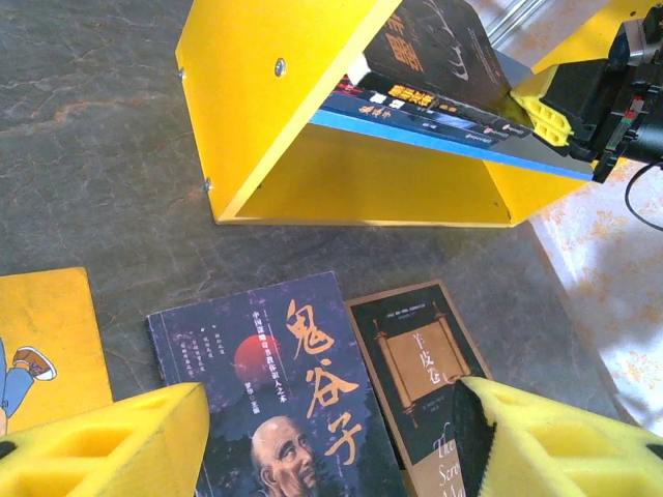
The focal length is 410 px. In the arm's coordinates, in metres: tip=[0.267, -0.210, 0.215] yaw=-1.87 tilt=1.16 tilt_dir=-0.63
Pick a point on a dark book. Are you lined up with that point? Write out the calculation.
Dark book: pixel (297, 429)
Spot straight below the gripper: (130, 473)
Offset right in the picture ≈ 0.101 m
Offset up in the picture ≈ 0.032 m
Picture right, in the arm's axes = (cos(yaw), sin(yaw)) = (cos(-1.87), sin(-1.87)) = (-0.295, -0.956)
Picture up, in the arm's axes = (-sin(yaw), cos(yaw)) = (0.956, -0.295)
Move = offset right * picture right + offset up * picture up = 0.101 * (-0.295, -0.956) + 0.032 * (0.956, -0.295) = (0.001, -0.106) m
Goal = tip + move = (0.267, -0.210) + (0.001, -0.106) = (0.268, -0.316) m
Length of the move = sqrt(0.001^2 + (-0.106)^2) = 0.106 m
Lined up (within 0.02 m)? 0.106 >= 0.02, so no
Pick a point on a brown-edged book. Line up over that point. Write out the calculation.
Brown-edged book: pixel (418, 347)
Spot straight below the gripper: (130, 473)
Offset right in the picture ≈ 0.229 m
Offset up in the picture ≈ 0.118 m
Picture right, in the arm's axes = (cos(yaw), sin(yaw)) = (cos(-1.87), sin(-1.87)) = (-0.295, -0.956)
Picture up, in the arm's axes = (-sin(yaw), cos(yaw)) = (0.956, -0.295)
Move = offset right * picture right + offset up * picture up = 0.229 * (-0.295, -0.956) + 0.118 * (0.956, -0.295) = (0.045, -0.254) m
Goal = tip + move = (0.267, -0.210) + (0.045, -0.254) = (0.312, -0.464) m
Length of the move = sqrt(0.045^2 + (-0.254)^2) = 0.258 m
Lined up before the move (within 0.02 m)? 0.258 >= 0.02, so no
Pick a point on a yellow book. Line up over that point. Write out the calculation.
Yellow book: pixel (54, 377)
Spot straight below the gripper: (130, 473)
Offset right in the picture ≈ -0.053 m
Offset up in the picture ≈ 0.042 m
Picture right, in the arm's axes = (cos(yaw), sin(yaw)) = (cos(-1.87), sin(-1.87)) = (-0.295, -0.956)
Picture up, in the arm's axes = (-sin(yaw), cos(yaw)) = (0.956, -0.295)
Move = offset right * picture right + offset up * picture up = -0.053 * (-0.295, -0.956) + 0.042 * (0.956, -0.295) = (0.056, 0.038) m
Goal = tip + move = (0.267, -0.210) + (0.056, 0.038) = (0.323, -0.172) m
Length of the move = sqrt(0.056^2 + 0.038^2) = 0.068 m
Lined up before the move (within 0.02 m)? 0.068 >= 0.02, so no
